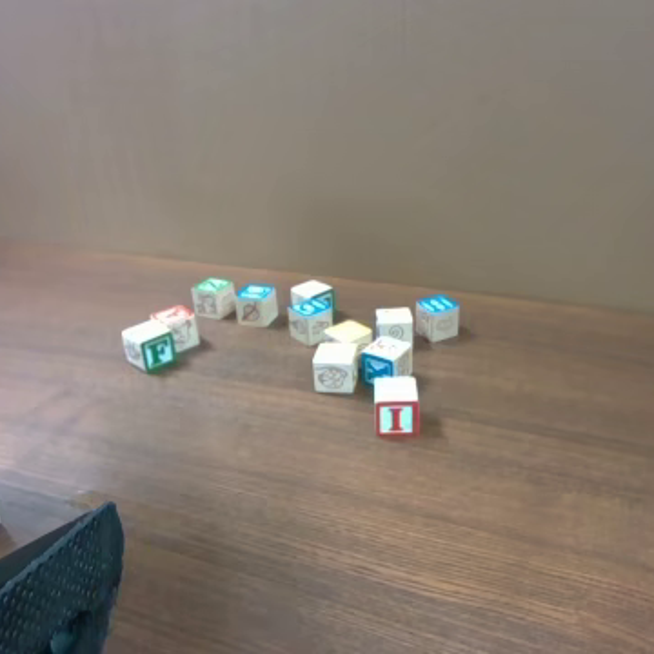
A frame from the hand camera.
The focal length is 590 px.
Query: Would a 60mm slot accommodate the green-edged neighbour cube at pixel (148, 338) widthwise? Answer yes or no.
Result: Yes
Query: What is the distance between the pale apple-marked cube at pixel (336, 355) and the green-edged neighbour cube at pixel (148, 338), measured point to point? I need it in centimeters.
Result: 16.4cm
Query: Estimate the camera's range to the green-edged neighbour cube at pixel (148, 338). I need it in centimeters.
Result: 48.8cm
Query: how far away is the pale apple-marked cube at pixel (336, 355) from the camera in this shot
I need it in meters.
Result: 0.458m
